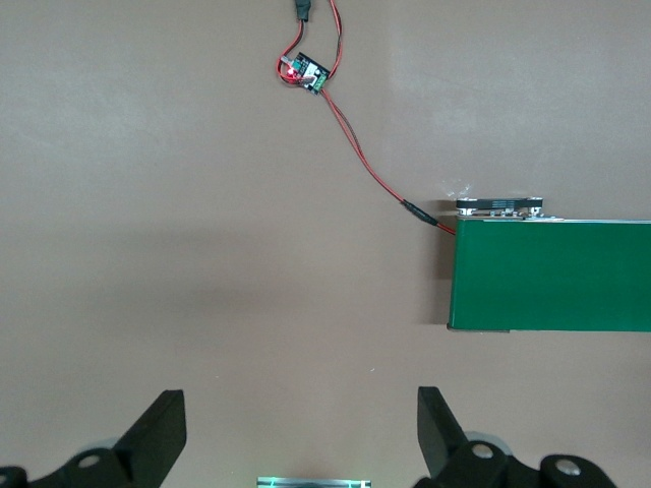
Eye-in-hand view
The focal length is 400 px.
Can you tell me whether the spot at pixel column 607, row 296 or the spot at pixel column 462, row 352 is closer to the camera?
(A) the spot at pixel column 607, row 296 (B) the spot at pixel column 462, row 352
A
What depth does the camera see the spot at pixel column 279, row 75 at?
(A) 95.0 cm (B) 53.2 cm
B
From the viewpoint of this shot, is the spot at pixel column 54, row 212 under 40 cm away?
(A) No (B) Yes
A
